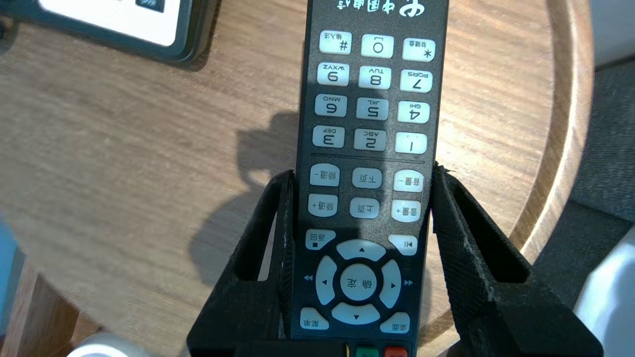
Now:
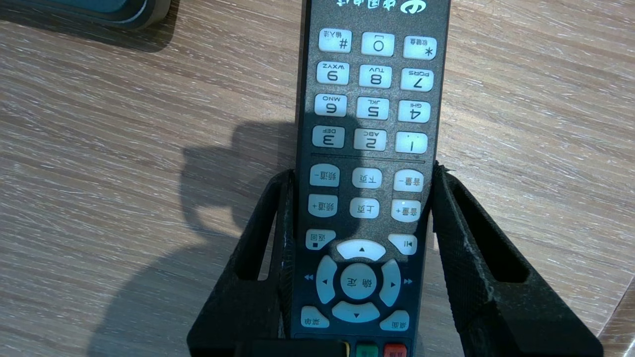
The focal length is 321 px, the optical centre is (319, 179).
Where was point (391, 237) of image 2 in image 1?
moved
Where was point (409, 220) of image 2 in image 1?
moved
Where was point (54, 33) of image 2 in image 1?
[133, 57]
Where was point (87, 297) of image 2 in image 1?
[144, 227]
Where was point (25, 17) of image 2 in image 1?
[116, 46]
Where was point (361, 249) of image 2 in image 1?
moved
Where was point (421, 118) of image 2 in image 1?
moved
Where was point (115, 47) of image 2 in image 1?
[170, 67]
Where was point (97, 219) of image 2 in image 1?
[153, 178]
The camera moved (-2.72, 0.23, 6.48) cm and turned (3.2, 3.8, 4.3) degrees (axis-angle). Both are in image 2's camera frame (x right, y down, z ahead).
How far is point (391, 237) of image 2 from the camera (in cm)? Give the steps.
Same point in image 1: it moved, so can't triangulate
Estimated depth: about 11.1 cm
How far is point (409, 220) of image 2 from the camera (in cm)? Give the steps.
Same point in image 1: it moved, so can't triangulate
Estimated depth: about 11.1 cm
